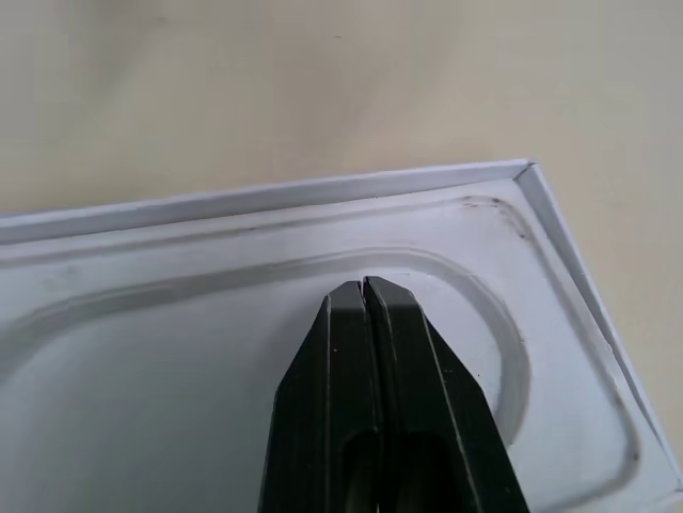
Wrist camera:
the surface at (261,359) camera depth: 9.5 centimetres.
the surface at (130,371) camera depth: 9.0 centimetres.
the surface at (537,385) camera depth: 10.2 centimetres.
